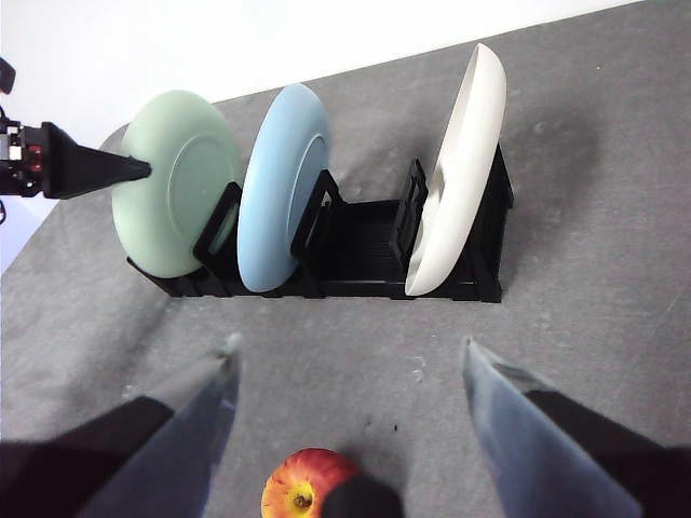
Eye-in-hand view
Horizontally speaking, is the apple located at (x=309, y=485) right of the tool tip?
Nope
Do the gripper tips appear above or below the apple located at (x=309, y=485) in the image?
Above
